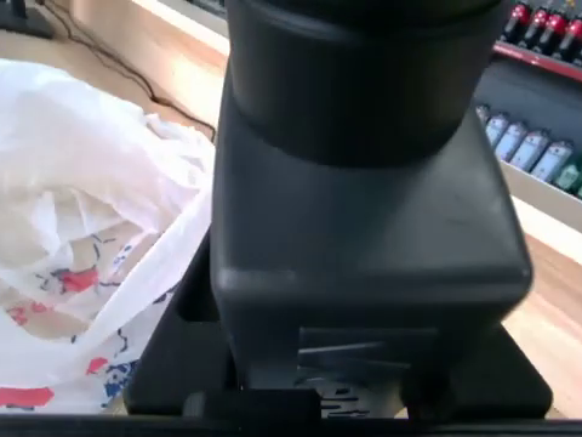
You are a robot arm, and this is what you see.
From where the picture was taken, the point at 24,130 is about 32.2 cm away.
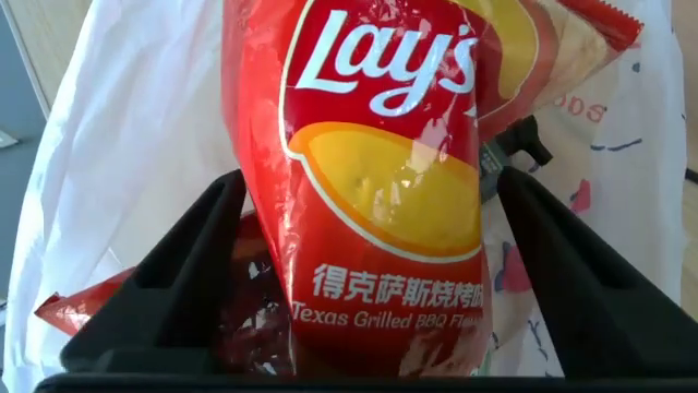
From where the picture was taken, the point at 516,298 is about 17.2 cm away.
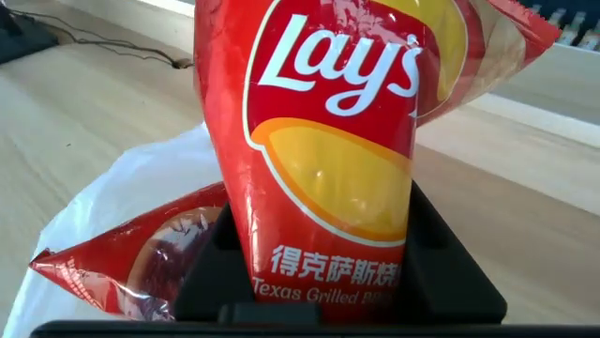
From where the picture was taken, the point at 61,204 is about 37.8 cm away.
